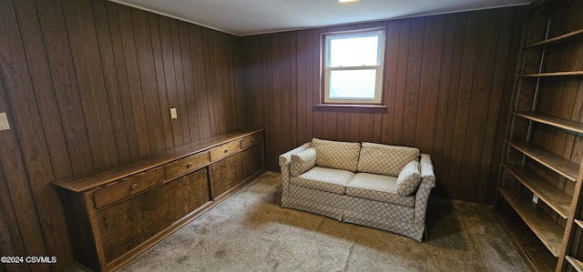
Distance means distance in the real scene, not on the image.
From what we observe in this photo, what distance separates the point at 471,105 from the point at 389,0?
1.48m

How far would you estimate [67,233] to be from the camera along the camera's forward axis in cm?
197

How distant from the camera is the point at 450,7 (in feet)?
8.12

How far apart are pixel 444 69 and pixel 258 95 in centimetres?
243

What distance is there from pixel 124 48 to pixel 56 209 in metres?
1.42

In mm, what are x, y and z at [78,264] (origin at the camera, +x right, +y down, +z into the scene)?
(-1708, 1031, 2012)

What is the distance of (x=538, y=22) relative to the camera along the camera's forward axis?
2.26 m

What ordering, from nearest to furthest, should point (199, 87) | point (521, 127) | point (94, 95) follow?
point (94, 95), point (521, 127), point (199, 87)

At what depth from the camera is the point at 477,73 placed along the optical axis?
2.65 metres

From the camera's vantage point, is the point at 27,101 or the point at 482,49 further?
the point at 482,49

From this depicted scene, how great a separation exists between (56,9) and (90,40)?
26cm

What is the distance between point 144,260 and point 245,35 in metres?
3.01

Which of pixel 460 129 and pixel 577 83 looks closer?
pixel 577 83

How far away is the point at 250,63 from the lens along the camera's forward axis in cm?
375

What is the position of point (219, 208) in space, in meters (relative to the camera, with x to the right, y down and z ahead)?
(-0.82, 0.84, 2.88)

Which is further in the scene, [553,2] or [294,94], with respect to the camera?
[294,94]

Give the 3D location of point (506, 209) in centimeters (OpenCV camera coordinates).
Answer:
(224, 77, 261)

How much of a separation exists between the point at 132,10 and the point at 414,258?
10.7ft

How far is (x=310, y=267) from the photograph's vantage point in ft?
6.39

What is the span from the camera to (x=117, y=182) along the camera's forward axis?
1919 mm

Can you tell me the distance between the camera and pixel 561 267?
63.9 inches

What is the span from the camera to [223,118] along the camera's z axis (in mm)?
3549

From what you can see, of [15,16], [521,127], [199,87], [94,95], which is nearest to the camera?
[15,16]
